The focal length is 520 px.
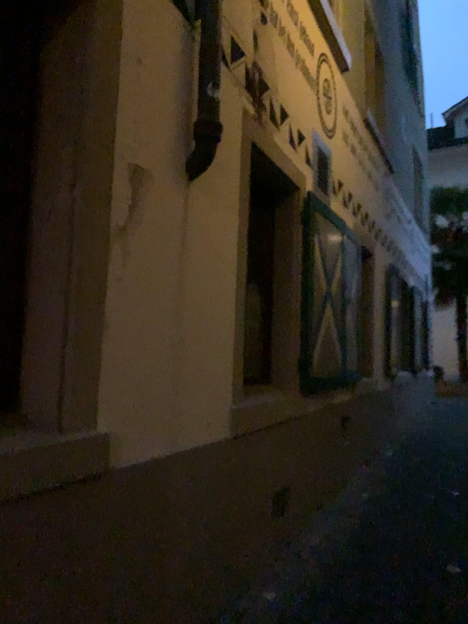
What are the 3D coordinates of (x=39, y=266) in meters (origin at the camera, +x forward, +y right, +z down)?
(1.75, -0.65, -0.13)

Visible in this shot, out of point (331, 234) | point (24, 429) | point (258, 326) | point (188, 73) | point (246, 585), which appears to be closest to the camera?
point (24, 429)

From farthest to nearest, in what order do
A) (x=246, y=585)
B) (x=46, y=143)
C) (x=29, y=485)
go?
1. (x=246, y=585)
2. (x=46, y=143)
3. (x=29, y=485)

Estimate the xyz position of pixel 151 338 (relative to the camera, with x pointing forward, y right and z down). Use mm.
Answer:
(2119, -331, 136)

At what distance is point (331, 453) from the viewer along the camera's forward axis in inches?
180

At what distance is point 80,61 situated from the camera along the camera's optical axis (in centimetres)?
179

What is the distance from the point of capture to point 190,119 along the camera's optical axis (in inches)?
91.0

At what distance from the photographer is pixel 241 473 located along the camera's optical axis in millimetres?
2863

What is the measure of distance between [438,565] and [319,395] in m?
1.43

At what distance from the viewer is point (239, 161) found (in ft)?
9.44

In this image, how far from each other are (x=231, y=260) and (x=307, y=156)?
5.63ft

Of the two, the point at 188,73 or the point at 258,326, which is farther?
the point at 258,326

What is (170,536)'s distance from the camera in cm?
219

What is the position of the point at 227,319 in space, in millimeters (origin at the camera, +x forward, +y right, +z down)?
(2742, -33, 74)

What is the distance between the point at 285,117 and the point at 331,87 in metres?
1.46

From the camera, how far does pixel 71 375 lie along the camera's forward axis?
1.74 meters

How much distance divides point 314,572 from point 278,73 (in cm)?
318

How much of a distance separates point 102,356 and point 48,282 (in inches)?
12.5

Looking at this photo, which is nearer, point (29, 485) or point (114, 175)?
point (29, 485)

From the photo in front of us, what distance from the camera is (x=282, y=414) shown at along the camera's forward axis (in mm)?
3426

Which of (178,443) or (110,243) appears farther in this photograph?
(178,443)

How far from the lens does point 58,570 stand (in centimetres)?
160

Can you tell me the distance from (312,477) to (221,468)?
1.62 metres
